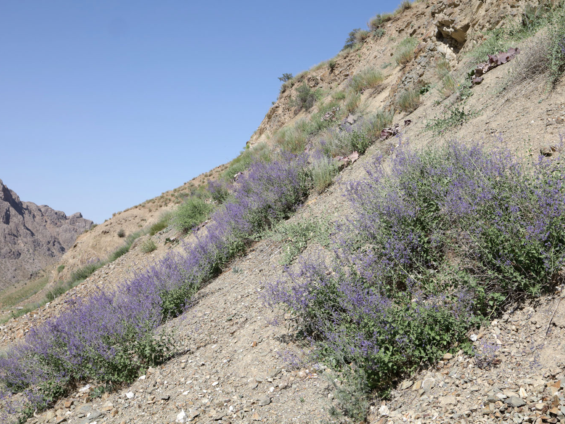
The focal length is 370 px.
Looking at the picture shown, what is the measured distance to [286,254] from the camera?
5591 mm

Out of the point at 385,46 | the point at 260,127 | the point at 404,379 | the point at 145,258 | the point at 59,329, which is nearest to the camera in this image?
the point at 404,379

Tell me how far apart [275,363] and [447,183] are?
2556 millimetres

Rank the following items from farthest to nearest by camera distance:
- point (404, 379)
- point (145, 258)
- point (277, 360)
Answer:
point (145, 258) > point (277, 360) > point (404, 379)

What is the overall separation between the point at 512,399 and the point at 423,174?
271cm

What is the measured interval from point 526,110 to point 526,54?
1583mm

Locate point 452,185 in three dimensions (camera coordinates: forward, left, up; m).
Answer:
(3.70, -1.74, 0.28)

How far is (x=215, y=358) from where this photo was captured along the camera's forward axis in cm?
413

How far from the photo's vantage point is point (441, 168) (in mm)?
4152

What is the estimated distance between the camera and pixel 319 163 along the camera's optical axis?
823 cm

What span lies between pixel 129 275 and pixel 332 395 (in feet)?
27.7

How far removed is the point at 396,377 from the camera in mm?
2839

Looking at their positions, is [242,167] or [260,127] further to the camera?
[260,127]

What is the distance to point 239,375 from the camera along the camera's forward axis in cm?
365

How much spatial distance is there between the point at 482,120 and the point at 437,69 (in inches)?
150

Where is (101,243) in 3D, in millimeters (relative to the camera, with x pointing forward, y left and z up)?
(19269, 9333, -1631)

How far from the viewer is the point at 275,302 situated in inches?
153

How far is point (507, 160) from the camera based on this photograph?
13.0 ft

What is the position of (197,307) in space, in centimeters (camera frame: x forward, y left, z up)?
(580, 133, -149)

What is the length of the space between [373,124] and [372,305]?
6.52m

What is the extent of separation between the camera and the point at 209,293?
626 cm

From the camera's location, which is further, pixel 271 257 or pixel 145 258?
pixel 145 258

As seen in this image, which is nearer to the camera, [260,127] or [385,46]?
[385,46]
